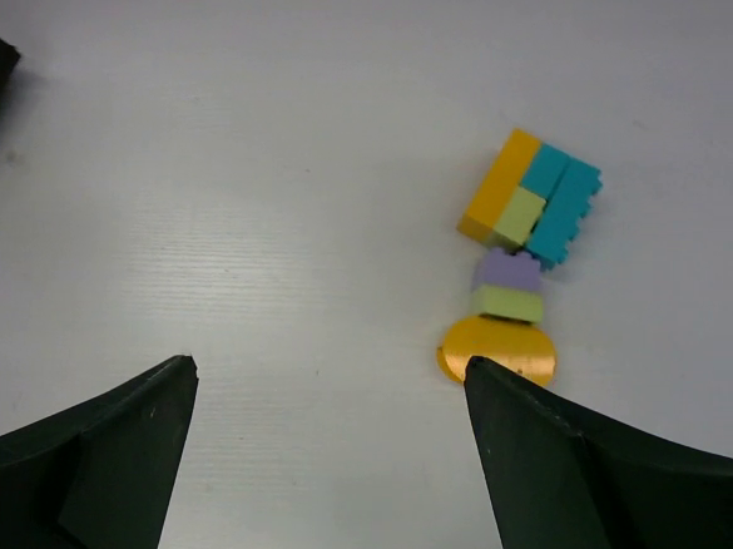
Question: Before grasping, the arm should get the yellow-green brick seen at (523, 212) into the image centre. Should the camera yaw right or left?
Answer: right

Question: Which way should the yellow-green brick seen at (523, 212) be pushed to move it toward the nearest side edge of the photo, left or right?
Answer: right

